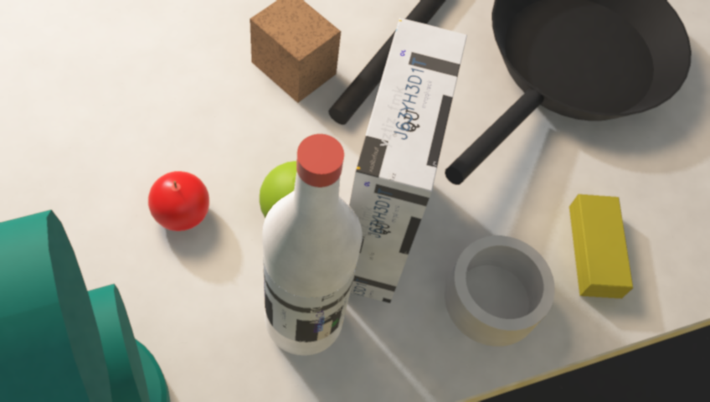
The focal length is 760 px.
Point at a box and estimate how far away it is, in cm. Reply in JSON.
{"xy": [295, 47], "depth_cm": 80.5}
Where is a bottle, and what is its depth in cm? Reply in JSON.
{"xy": [310, 252], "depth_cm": 54.5}
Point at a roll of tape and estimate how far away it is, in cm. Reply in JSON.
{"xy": [517, 265], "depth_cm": 76.8}
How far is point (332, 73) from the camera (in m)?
0.877
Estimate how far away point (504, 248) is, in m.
0.751
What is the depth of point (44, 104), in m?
0.831
